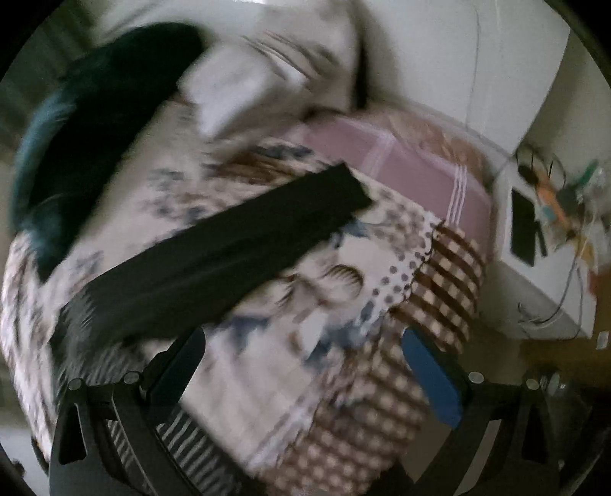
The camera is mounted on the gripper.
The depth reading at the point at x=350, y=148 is 41 cm.
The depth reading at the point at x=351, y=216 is 35 cm.
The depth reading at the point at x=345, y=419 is 27 cm.
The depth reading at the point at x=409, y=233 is 34 cm.
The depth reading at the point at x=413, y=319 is 30 cm.
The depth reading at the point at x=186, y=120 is 49 cm.
